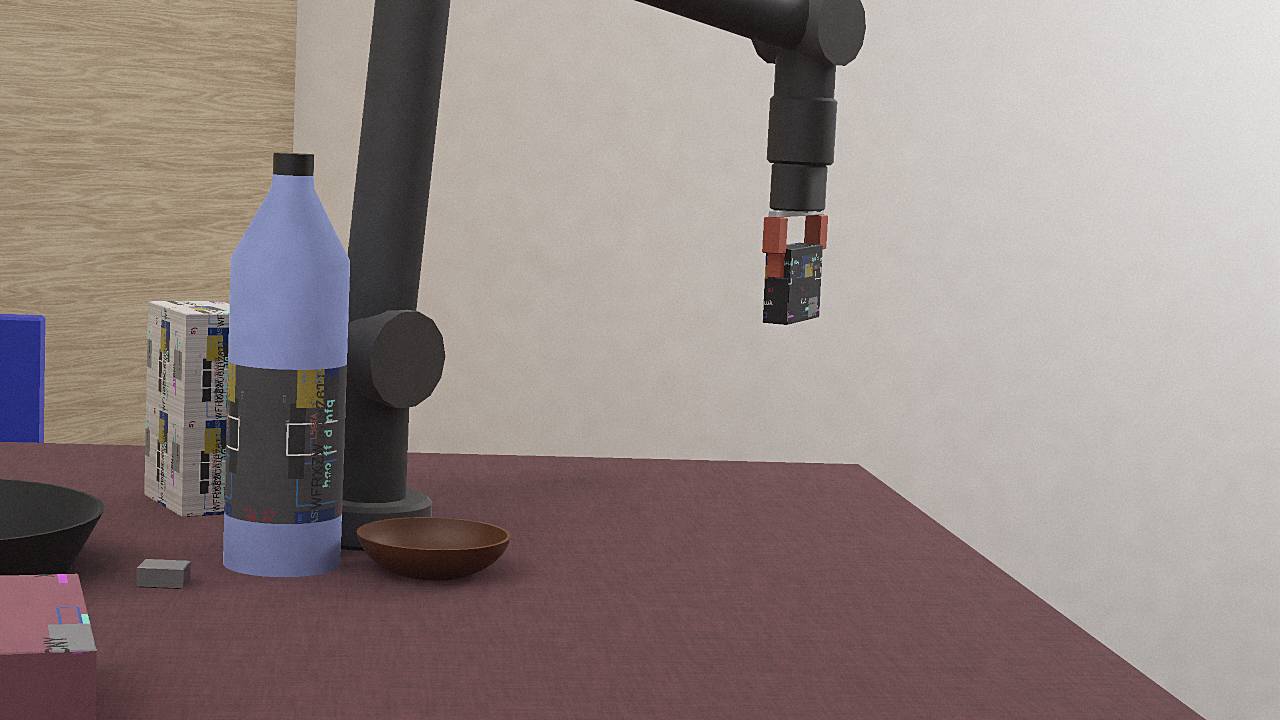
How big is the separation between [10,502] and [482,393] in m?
3.114

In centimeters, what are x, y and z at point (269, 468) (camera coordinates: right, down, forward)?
(-27.2, 8.0, 145.6)

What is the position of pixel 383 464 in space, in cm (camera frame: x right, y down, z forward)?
(-20.4, 8.3, 157.9)

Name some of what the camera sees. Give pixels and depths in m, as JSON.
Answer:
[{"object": "box", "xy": [794, 286], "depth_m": 1.953}, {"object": "bottle", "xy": [286, 383], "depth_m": 1.449}]

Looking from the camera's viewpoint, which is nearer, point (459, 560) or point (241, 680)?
point (241, 680)

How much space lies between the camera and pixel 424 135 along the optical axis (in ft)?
5.142

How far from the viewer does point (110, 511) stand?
166.4 centimetres

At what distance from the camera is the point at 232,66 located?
4.775 metres

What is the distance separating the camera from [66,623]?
1076mm

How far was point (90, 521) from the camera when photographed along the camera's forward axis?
1.418 m

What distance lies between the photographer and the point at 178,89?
4.650m

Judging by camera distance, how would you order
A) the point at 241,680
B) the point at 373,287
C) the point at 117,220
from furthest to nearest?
the point at 117,220 → the point at 373,287 → the point at 241,680

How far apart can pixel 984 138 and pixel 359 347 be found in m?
2.497

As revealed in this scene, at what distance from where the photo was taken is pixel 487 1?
4.559 meters

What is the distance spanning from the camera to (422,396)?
5.189ft

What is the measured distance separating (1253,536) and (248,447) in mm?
2557

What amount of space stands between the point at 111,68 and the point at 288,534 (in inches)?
128.42

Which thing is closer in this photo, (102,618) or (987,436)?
(102,618)
